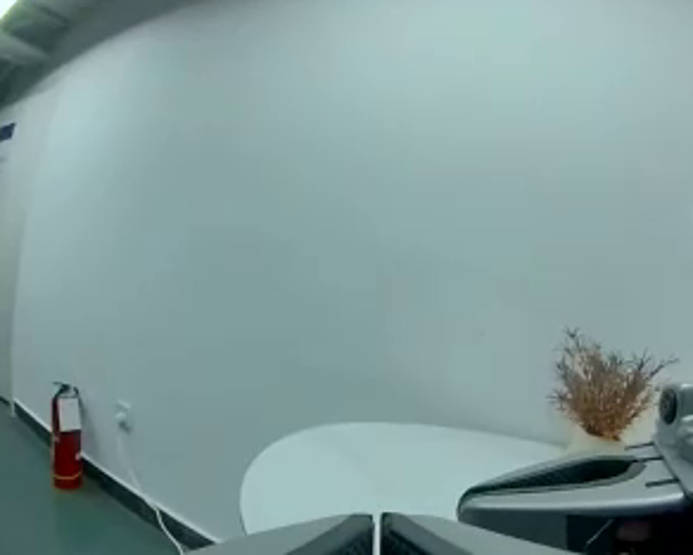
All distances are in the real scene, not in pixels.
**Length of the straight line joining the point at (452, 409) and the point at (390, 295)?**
It comes to 32.2 centimetres.

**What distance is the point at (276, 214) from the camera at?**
Around 106.4 centimetres.

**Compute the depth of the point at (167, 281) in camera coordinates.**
122.7 centimetres from the camera.

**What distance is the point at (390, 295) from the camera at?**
Depth: 89.4 centimetres.

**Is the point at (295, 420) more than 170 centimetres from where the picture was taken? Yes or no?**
No.

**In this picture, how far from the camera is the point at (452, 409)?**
I'd say 79.4 centimetres.

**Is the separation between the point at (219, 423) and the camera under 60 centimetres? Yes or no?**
No.

